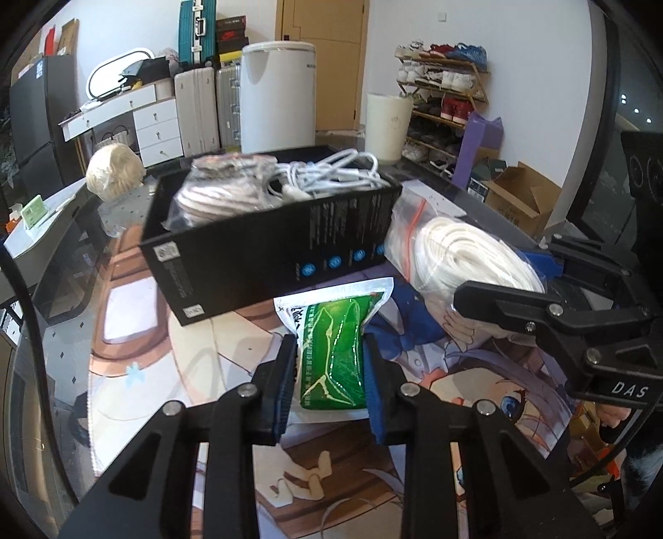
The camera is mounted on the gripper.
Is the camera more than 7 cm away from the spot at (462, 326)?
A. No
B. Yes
B
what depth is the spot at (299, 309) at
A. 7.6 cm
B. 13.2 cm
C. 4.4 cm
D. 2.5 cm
B
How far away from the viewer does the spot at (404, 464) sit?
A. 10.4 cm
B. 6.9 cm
A
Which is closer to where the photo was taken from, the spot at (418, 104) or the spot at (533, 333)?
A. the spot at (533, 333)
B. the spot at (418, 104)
A
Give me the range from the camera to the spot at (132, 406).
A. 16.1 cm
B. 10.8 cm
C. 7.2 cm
B
